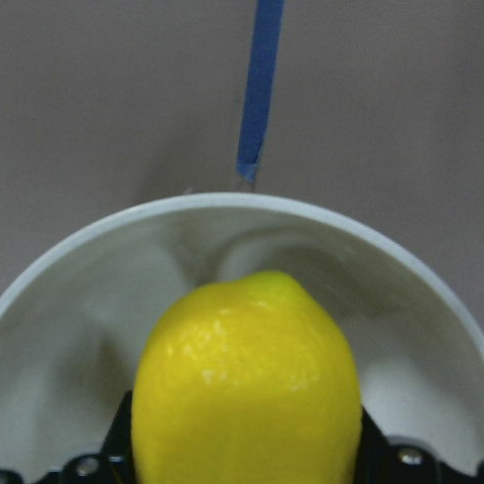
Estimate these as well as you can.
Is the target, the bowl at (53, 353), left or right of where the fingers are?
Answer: left
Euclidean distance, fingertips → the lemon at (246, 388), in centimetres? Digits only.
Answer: 5.4
